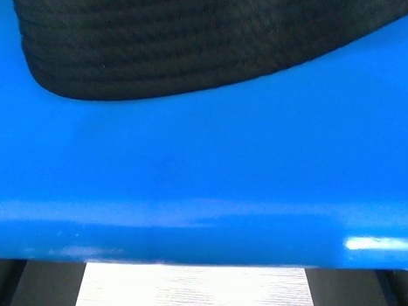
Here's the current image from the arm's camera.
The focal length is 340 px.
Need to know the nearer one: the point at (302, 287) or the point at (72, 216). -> point at (72, 216)
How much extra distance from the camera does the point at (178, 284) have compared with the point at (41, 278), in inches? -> 6.4
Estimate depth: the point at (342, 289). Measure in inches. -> 3.9
